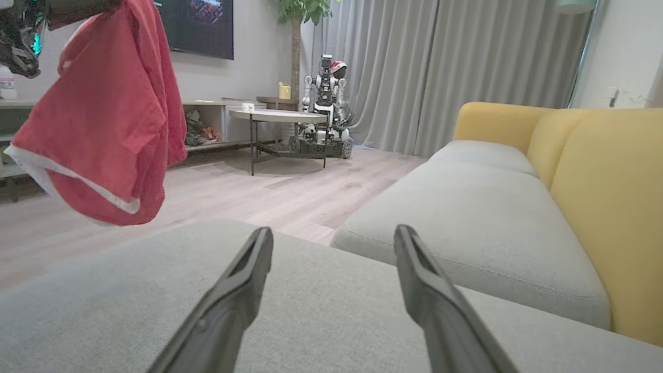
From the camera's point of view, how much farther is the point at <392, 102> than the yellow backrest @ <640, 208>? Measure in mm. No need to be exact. Roughly 2933 millimetres
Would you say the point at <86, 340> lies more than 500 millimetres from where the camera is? Nope
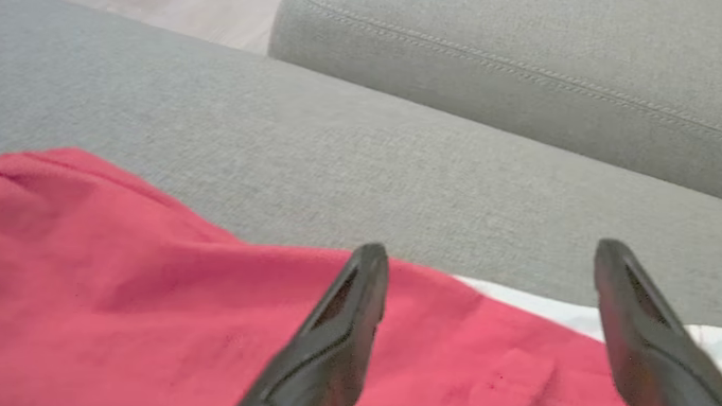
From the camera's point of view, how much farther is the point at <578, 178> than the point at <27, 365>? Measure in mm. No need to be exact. Roughly 120 millimetres
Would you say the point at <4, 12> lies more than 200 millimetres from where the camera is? Yep
